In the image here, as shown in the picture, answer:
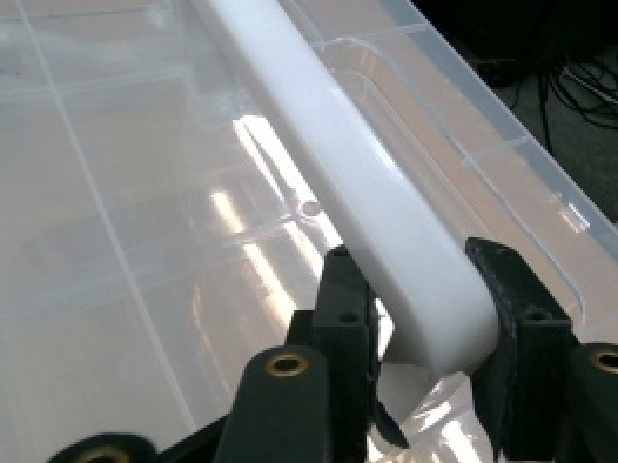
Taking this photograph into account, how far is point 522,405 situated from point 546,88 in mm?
1777

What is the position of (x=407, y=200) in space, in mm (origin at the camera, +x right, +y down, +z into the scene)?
(18, -6, 93)

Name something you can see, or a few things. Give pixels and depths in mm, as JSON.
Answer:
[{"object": "white handle", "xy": [348, 175], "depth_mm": 95}]

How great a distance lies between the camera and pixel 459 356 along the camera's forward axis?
0.081 m

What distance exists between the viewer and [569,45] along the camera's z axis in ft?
5.189

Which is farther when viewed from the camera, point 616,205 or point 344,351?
point 616,205

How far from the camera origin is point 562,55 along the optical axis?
1.608 metres

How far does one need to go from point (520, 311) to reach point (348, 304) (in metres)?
0.027

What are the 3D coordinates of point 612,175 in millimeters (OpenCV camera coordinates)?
(899, -169, 1418)

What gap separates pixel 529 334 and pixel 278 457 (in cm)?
4.0

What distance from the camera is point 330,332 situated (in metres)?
0.077

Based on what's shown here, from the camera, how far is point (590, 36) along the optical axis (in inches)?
63.30

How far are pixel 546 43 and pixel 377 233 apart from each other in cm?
164.4

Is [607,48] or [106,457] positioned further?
[607,48]

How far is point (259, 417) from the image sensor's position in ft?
0.204

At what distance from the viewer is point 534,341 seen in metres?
0.072

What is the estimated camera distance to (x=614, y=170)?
1.428m

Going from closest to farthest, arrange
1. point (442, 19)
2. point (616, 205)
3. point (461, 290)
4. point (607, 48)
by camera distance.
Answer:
point (461, 290), point (616, 205), point (442, 19), point (607, 48)
